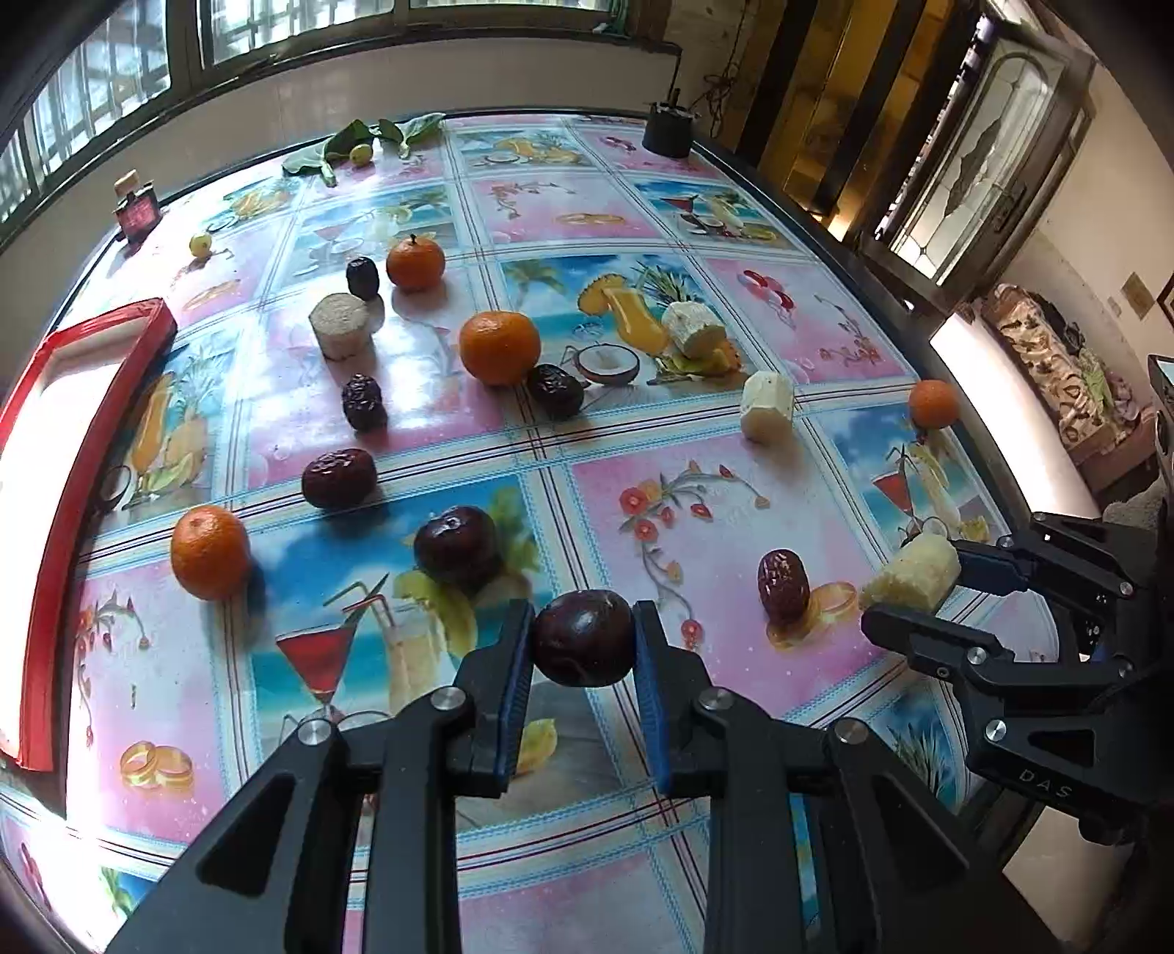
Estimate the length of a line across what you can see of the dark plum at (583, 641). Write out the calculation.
True span ≈ 2.5 cm
Endpoints: (583, 590), (583, 687)
Apparent span = 687 - 590 = 97 px
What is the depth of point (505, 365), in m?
0.181
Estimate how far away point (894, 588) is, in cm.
12.9
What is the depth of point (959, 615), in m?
0.168
